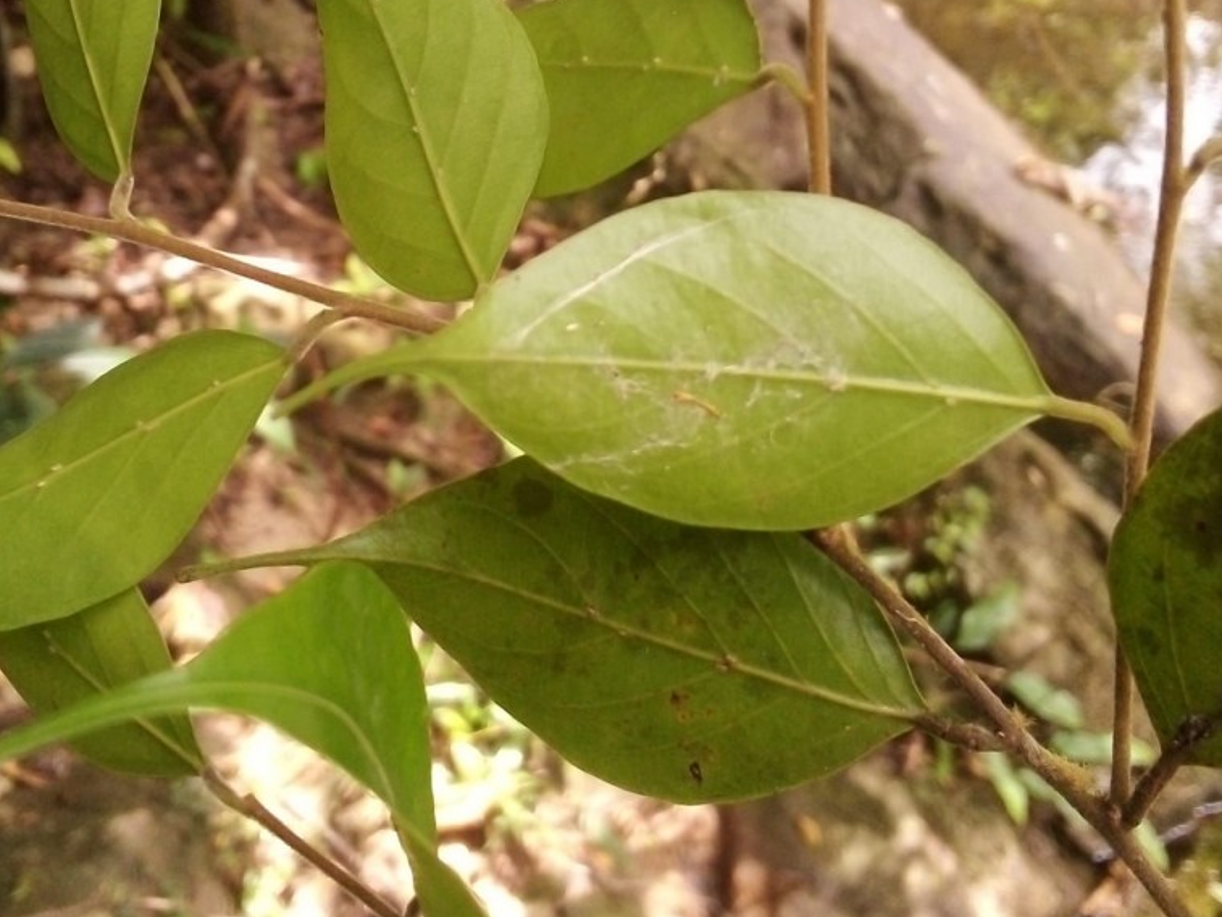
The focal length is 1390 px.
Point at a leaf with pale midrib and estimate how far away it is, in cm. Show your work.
Location: (740, 362)
Edge pixels: (339, 373), (1037, 368)
Apparent size = √((1037 − 339)² + (373 − 368)²) = 698 px
Actual size ≈ 9.0 cm
Distance = focal length × actual size ÷ apparent size = 1390 × 9.0 ÷ 698 = 17.9 cm
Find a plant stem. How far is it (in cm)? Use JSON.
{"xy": [1167, 20], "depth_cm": 18.6}
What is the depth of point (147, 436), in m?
0.222
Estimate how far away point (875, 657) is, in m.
0.214
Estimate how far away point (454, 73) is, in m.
0.208
